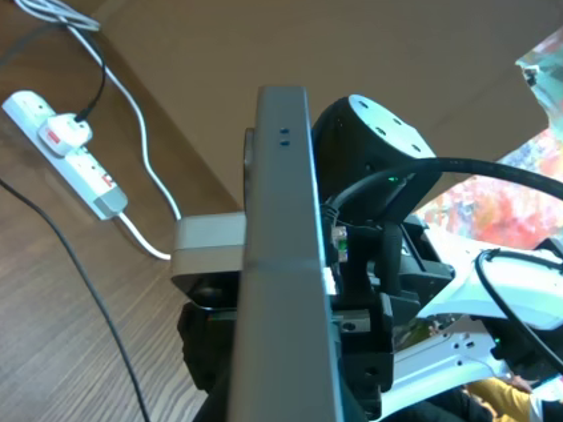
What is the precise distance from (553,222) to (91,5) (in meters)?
2.406

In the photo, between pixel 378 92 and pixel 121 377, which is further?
pixel 378 92

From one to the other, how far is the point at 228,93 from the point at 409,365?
0.693 meters

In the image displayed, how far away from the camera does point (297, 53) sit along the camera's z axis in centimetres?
90.4

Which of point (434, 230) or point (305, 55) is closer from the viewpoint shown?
point (434, 230)

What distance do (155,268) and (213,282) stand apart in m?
0.513

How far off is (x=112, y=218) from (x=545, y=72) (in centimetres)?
233.5

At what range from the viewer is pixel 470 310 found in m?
0.350

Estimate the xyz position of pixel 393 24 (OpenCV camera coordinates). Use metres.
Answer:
(0.221, -0.368, 0.858)

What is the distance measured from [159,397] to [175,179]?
0.446m

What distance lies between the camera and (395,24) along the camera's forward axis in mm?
857

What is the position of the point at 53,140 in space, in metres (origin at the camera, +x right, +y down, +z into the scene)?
(-0.293, -0.091, 0.554)

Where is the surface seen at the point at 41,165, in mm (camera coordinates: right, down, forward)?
(-316, -60, 567)

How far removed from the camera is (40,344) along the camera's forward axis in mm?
426

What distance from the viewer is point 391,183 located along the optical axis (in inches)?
8.84

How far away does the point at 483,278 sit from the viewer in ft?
1.078

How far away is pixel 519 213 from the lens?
235.3 centimetres

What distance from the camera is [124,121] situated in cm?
80.9

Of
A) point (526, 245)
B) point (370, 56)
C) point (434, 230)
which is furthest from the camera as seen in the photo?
point (526, 245)

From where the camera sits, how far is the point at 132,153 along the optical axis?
0.768 meters

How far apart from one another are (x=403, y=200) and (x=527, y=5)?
795 mm

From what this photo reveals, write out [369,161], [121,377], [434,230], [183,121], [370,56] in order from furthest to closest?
[183,121] → [370,56] → [121,377] → [434,230] → [369,161]
